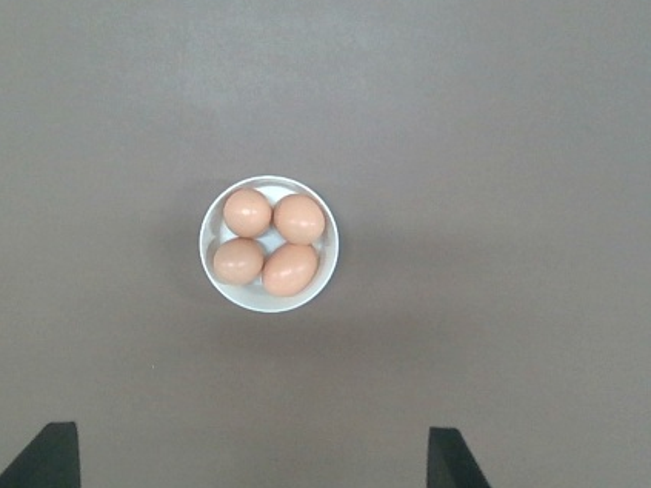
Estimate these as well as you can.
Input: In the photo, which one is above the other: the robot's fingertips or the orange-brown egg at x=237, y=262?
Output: the orange-brown egg at x=237, y=262
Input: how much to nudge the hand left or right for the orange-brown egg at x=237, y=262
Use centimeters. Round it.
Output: left by 4 cm
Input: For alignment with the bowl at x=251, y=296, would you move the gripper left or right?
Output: left
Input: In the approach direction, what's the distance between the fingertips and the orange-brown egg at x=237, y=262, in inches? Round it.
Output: 14 in
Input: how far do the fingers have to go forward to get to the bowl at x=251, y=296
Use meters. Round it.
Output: 0.36 m
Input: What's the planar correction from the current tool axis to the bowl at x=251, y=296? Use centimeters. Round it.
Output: left by 3 cm; down by 4 cm
